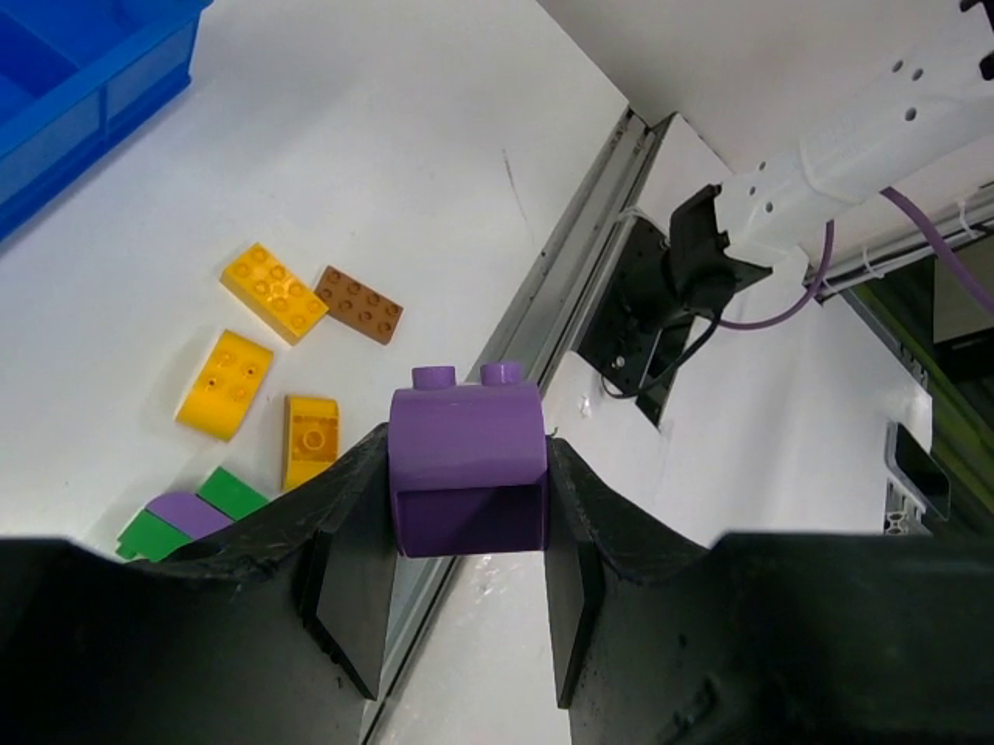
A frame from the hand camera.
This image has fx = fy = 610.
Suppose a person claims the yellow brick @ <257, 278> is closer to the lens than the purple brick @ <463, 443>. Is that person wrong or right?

wrong

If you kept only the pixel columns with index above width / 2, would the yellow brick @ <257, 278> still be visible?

no

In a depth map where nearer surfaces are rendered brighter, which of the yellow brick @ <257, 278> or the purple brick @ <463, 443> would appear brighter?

the purple brick

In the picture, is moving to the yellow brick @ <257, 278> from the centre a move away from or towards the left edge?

towards

